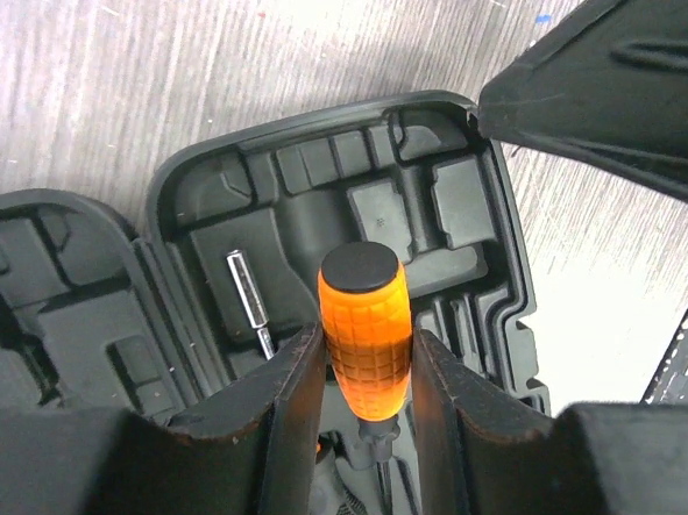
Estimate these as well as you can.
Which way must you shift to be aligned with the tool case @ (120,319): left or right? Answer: left
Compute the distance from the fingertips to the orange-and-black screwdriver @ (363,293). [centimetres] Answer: around 3.5 cm
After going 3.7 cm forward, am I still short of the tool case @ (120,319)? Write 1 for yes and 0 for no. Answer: 0
